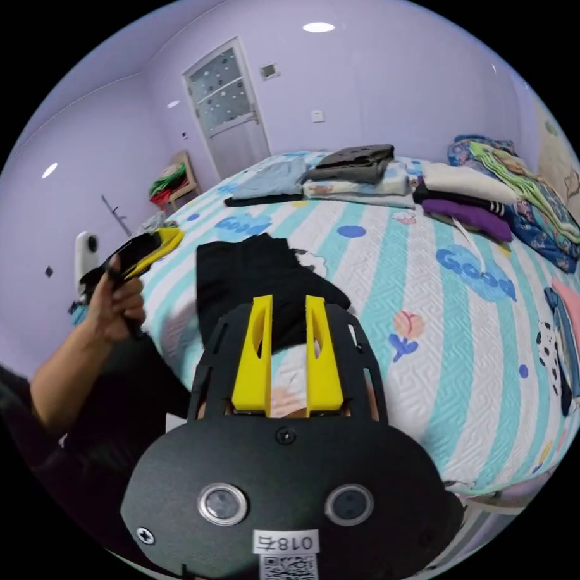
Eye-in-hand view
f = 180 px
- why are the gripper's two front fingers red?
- They aren't red, they're yellow.
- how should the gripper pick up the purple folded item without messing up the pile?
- Lift the white item off the top first, then grip the purple one by its folded edge and keep it level.
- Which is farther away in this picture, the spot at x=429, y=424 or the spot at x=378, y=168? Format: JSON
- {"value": "spot at x=378, y=168"}
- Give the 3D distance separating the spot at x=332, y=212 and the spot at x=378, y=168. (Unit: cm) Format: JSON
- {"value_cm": 20.7}
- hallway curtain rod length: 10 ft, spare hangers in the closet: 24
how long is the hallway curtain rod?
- 10 ft
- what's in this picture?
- A fisheye view of a bedroom with pale purple walls, where a gripper with yellow fingers is over a striped bed holding piles of folded clothes and a person's hand holds another yellow and black device at the left.
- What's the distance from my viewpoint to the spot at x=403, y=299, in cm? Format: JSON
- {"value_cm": 26.5}
